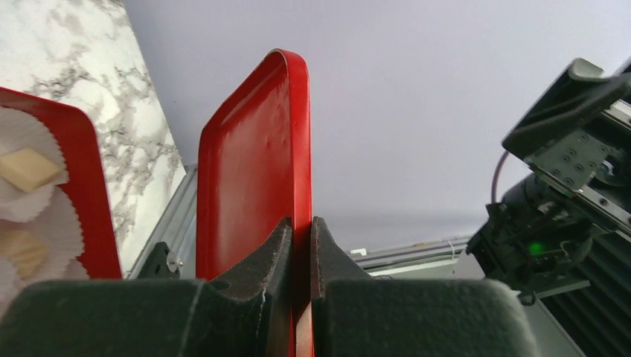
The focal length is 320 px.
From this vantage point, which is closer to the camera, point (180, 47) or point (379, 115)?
point (180, 47)

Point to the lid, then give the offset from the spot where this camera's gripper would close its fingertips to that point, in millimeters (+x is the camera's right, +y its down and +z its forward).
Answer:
[253, 157], offset (-33, -34, 49)

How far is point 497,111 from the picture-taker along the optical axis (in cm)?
62.6

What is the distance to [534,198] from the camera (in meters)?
0.29

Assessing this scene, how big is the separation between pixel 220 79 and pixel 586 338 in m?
2.66

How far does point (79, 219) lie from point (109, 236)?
27mm

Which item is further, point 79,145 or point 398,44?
point 398,44

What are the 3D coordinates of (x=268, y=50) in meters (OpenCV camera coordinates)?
(-0.084, -0.220, 0.534)

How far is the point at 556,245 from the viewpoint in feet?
1.07

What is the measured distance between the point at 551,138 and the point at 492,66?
17.47 inches

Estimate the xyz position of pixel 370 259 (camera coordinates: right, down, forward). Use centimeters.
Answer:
(12.1, 17.8, 74.6)

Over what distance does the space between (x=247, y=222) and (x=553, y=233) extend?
0.31 meters

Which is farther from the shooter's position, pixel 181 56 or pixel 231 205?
pixel 181 56

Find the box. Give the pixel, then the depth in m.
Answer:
(85,186), 0.256 m

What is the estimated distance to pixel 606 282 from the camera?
196.4cm

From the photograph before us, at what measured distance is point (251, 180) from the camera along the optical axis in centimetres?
19.6

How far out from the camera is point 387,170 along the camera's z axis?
670 millimetres

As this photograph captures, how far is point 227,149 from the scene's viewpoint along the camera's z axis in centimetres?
24.5

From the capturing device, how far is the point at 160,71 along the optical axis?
0.53 meters
